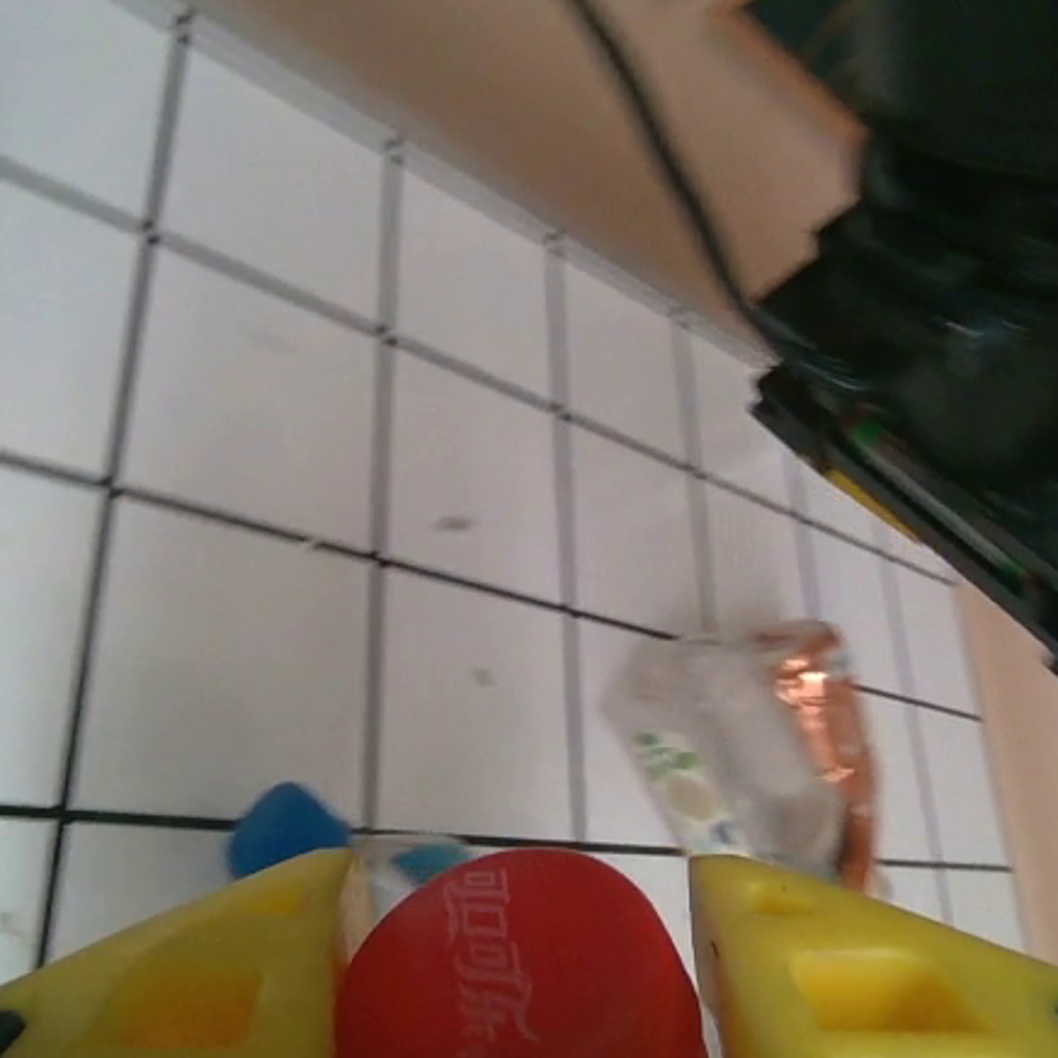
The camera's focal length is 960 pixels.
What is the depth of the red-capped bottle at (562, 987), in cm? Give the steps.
True size ≈ 2.6 cm
Edges: (340, 987), (692, 987)
Apparent size = 692 - 340 = 352 px
Depth = focal length * true size / apparent size = 960 * 2.6 / 352 = 7.1 cm
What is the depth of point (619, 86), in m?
0.488
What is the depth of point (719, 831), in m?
0.388
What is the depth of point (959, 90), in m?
0.096
